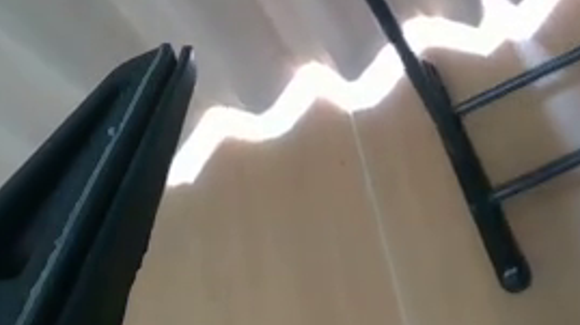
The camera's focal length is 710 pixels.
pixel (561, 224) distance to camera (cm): 85.4
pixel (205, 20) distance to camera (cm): 103.8
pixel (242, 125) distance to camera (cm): 121.1
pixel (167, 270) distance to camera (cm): 116.1
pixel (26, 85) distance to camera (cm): 108.1
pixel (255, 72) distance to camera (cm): 113.8
